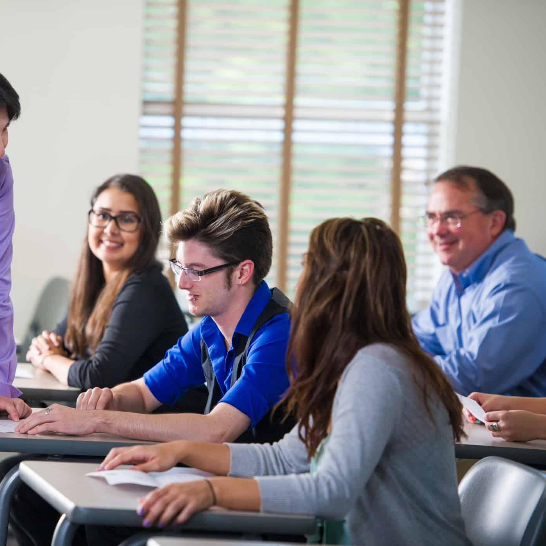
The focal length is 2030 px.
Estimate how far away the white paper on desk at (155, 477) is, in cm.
302.0
